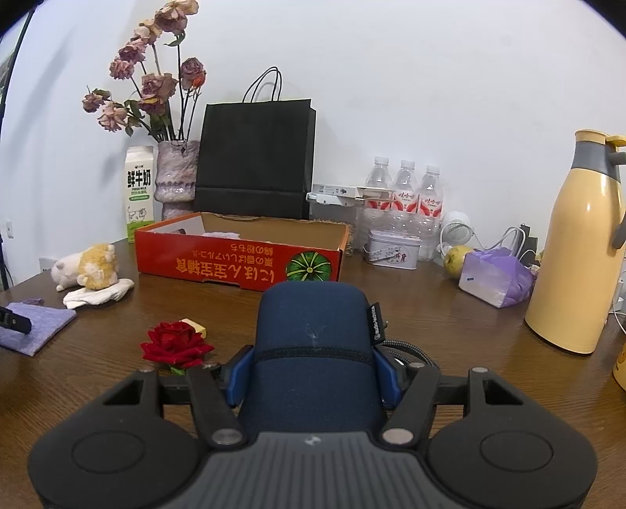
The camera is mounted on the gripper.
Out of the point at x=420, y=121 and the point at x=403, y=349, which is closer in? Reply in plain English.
Of the point at x=420, y=121 and the point at x=403, y=349, the camera is closer to the point at x=403, y=349.
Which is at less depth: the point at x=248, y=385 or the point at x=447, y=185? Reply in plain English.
Of the point at x=248, y=385 and the point at x=447, y=185, the lower depth value goes to the point at x=248, y=385.
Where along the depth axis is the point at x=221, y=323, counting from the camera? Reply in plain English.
Along the camera's viewing axis, the point at x=221, y=323 is 30.2 centimeters out.
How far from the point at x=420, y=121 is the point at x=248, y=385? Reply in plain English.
The point at x=248, y=385 and the point at x=420, y=121 are 69.0 centimeters apart.
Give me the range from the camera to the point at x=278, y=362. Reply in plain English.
Relative to the camera, the point at x=278, y=362 sits at a depth of 11.7 centimeters.
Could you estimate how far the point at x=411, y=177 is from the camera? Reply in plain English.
Seen from the camera, the point at x=411, y=177 lies at a depth of 61.5 centimeters.
